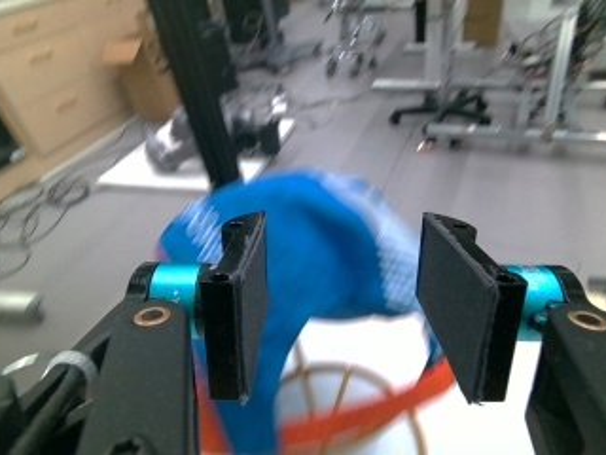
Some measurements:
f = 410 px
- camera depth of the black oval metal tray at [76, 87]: no black oval metal tray in view
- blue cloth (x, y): [320, 256]
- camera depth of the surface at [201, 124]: 112.6 centimeters
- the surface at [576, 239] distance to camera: 130.5 centimeters
